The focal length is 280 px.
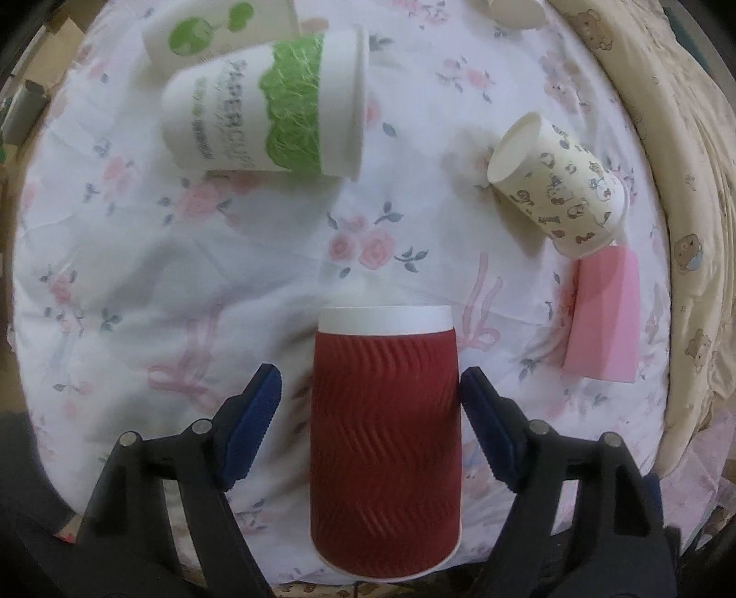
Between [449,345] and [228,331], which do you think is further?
[228,331]

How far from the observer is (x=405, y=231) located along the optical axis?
148 millimetres

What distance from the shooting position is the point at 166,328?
125 mm

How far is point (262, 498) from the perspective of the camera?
14.2cm

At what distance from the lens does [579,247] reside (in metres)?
0.131

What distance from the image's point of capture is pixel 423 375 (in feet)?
0.318

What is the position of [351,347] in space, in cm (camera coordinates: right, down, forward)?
(-0.7, 1.8, 9.8)

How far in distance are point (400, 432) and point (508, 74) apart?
0.256 meters

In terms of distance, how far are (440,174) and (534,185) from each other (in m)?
0.054

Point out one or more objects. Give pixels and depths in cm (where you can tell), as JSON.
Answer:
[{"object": "green-banded white cup", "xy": [267, 106], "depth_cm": 7.6}, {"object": "cream patterned cup", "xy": [557, 180], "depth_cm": 11.0}, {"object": "floral bed sheet", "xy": [137, 275], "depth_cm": 11.7}, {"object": "green-logo cup", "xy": [215, 27]}, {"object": "red ribbed paper cup", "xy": [385, 441], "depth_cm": 9.1}]

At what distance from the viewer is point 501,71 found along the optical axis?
0.154m

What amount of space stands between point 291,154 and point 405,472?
0.408 ft

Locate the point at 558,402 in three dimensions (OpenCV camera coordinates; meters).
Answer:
(0.162, 0.092, 0.191)

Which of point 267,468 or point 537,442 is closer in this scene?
point 537,442

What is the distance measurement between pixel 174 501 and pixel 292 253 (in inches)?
7.98

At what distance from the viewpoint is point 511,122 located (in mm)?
158

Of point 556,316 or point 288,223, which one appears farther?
point 556,316

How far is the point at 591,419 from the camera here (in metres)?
0.201
